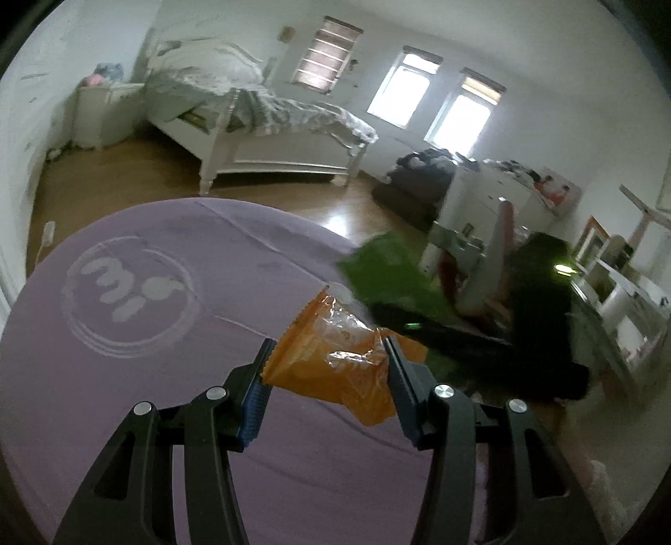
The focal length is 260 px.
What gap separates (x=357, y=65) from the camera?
9.668 feet

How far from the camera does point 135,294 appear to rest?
187mm

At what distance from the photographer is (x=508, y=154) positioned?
228.9 centimetres

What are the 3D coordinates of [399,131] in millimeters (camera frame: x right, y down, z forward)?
(967, -2043, 3057)

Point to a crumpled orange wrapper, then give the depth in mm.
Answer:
(335, 355), 91 mm

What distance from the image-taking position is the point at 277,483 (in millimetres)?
132

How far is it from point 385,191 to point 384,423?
286.6cm

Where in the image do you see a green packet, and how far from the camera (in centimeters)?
(389,273), 18.4 centimeters

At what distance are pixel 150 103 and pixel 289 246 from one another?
2.677 meters

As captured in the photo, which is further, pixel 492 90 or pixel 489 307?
pixel 492 90

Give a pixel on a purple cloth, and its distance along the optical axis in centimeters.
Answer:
[177,377], 15.9 centimeters

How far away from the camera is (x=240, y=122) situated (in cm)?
122.8

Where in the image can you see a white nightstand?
[105,112]

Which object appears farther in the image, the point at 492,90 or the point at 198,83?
the point at 492,90

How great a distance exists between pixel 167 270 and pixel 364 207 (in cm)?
241.4

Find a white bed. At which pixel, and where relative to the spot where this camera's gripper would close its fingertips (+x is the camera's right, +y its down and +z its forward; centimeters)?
[269, 138], offset (-40.3, -97.6, 138.2)

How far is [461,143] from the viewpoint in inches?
108.85

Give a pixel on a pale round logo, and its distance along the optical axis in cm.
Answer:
[131,293], 18.5 cm

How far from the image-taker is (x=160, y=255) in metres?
0.235

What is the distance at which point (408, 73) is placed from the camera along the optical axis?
2765mm

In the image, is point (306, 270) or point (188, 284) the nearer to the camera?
point (188, 284)

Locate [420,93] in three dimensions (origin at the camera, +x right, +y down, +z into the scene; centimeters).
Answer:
(129.2, -264.1, 279.4)

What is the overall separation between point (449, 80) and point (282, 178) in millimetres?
2826
